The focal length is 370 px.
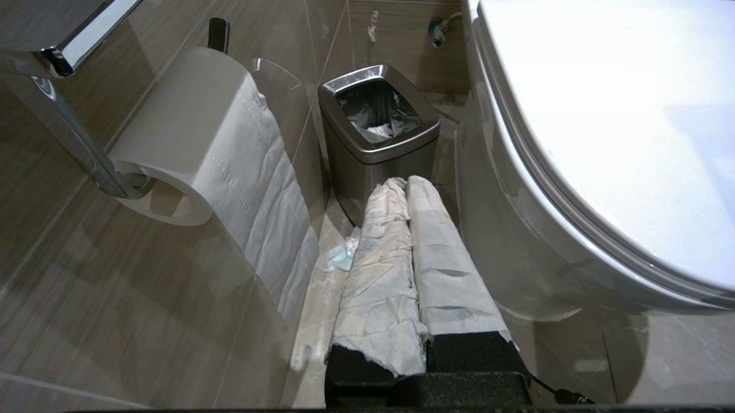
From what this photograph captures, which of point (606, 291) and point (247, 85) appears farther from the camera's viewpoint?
point (606, 291)

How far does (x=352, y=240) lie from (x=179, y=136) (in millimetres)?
716

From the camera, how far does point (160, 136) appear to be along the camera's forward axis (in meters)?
0.194

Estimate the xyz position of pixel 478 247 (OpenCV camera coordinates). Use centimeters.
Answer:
(24.3, 7.9, 82.1)

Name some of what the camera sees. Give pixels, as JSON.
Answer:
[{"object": "steel waste bin", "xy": [378, 132]}]

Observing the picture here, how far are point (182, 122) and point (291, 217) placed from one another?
147 mm

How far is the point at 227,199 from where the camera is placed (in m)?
0.226

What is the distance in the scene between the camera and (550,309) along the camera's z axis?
69.1 centimetres

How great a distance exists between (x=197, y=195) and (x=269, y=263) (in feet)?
0.407

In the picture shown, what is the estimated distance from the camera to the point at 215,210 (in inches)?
8.43

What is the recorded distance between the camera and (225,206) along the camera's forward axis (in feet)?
0.736

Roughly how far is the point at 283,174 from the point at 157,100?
114 mm

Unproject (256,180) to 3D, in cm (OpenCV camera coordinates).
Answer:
(-7.7, -2.2, 26.0)

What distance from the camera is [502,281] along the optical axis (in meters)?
0.763

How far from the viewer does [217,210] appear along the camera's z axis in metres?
0.216

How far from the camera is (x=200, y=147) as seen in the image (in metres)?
0.202
